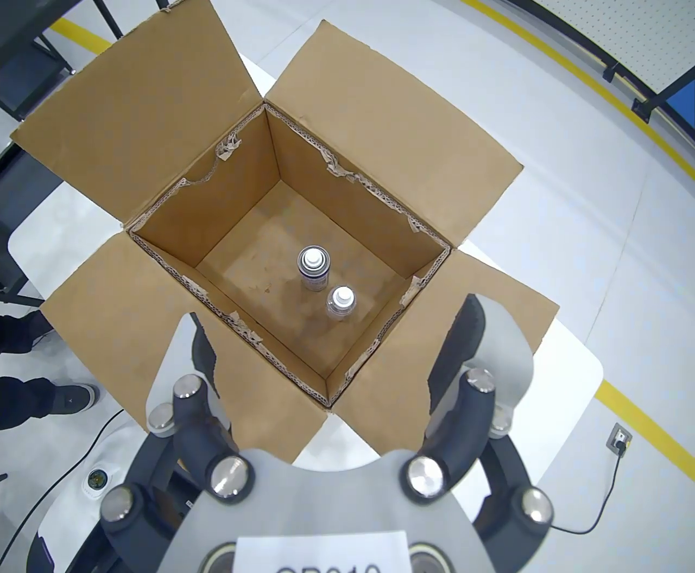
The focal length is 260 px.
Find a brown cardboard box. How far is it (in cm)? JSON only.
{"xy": [218, 182], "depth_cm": 35.7}
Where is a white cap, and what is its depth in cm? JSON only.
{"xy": [343, 297], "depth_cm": 32.6}
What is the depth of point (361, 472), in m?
0.059
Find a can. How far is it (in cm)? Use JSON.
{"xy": [312, 261], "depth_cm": 33.9}
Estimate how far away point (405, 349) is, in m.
0.280
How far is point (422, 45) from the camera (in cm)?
138.9
